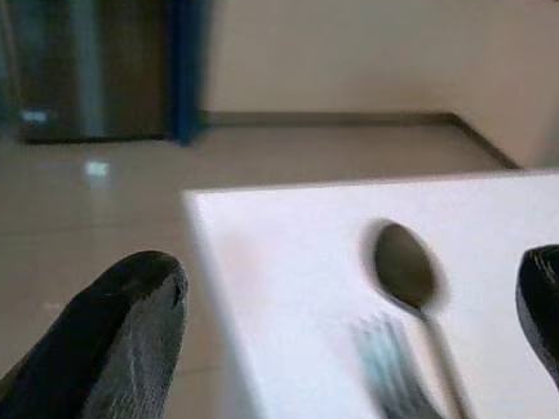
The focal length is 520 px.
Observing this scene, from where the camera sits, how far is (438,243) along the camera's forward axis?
1.012 ft

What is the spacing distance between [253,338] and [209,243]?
0.227 ft

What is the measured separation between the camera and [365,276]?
10.80 inches

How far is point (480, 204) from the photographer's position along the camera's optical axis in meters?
0.35

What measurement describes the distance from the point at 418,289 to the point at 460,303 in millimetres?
24

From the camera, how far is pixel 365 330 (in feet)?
0.80

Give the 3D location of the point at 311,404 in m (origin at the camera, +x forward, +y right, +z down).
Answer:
(0.208, 0.013, 0.078)

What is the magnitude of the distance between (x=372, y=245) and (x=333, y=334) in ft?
0.23

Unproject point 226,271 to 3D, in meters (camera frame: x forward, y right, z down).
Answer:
(0.267, -0.026, 0.032)

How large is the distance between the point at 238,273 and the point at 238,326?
0.04m

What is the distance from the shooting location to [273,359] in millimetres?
225

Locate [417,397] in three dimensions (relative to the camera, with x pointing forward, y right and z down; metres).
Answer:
(0.214, 0.058, 0.079)

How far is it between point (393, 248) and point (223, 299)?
0.324 ft

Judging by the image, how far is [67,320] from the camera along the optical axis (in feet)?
0.24

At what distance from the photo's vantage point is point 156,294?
0.08 metres

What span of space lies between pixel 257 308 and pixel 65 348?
0.18m

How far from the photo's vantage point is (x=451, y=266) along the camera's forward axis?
0.29 meters

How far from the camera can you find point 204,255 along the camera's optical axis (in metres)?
0.28
